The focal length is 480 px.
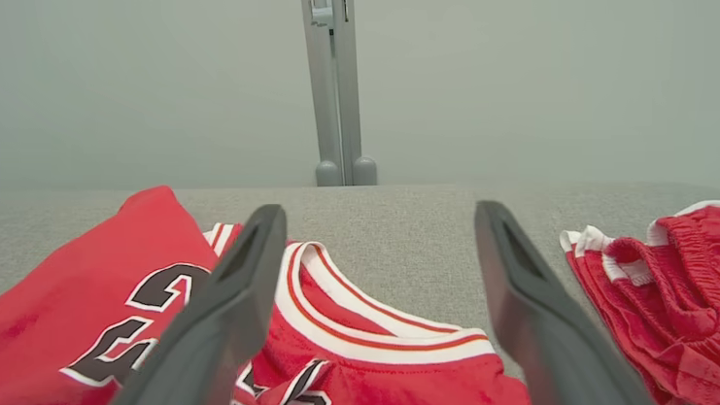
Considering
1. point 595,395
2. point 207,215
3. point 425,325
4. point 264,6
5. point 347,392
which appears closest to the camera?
point 595,395

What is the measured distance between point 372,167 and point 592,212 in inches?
15.87

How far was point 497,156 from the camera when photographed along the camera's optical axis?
744 mm

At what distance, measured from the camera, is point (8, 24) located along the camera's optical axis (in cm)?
63.3

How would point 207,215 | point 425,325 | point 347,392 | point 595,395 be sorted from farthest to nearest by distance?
point 207,215 > point 425,325 > point 347,392 > point 595,395

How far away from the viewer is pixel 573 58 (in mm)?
659

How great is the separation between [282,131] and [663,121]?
0.576 metres

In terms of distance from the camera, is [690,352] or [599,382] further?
[690,352]

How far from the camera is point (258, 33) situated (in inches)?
25.34

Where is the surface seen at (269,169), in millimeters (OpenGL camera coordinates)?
(-148, 54, -777)

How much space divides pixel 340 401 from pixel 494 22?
22.45 inches

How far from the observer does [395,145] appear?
749 millimetres

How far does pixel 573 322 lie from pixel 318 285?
0.260 meters

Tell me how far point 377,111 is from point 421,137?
0.081m

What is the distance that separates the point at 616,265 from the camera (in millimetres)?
319

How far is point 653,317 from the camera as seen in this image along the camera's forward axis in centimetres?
28.5

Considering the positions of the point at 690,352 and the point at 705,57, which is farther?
the point at 705,57

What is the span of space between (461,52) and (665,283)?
1.527 ft

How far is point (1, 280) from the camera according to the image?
361 mm

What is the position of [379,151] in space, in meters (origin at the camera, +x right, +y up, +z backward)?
(0.031, 0.080, -0.757)

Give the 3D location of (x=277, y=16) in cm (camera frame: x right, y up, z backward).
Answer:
(-11.2, 25.0, -63.1)

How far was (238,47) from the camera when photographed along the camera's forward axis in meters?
0.655

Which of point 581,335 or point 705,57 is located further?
point 705,57
